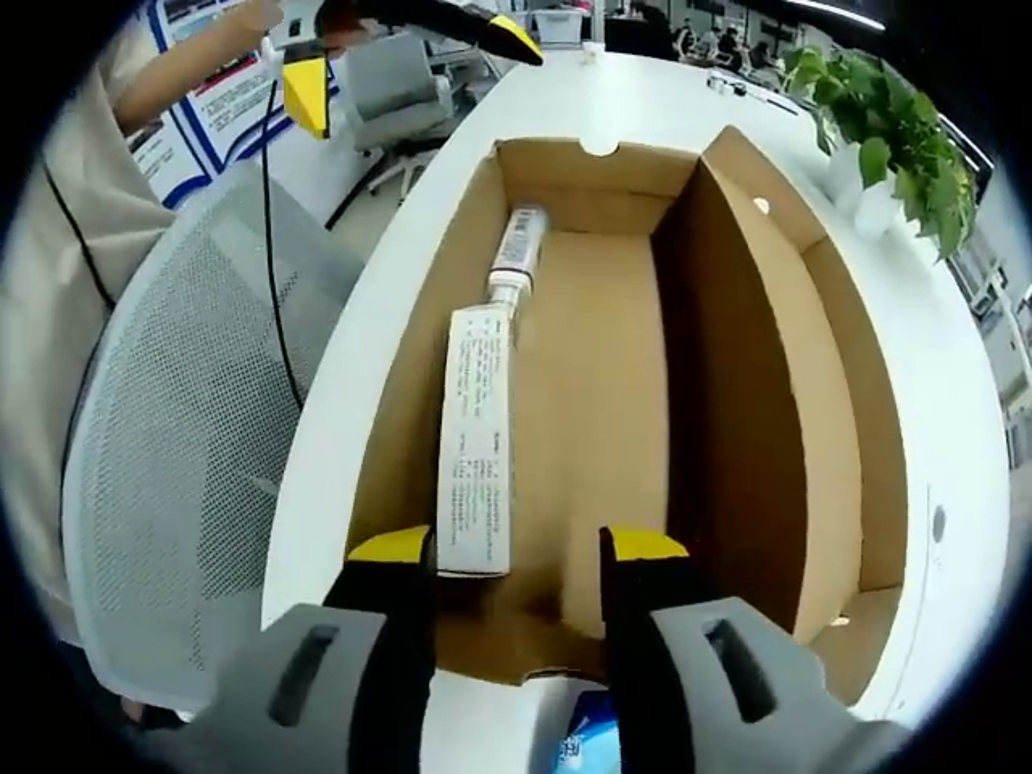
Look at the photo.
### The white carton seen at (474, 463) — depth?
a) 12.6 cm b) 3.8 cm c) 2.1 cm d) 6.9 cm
a)

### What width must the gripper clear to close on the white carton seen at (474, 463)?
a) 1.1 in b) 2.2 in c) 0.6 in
a)

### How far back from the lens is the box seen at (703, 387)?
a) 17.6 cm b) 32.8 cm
a)

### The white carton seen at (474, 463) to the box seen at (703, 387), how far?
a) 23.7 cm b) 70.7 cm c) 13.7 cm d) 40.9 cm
c)

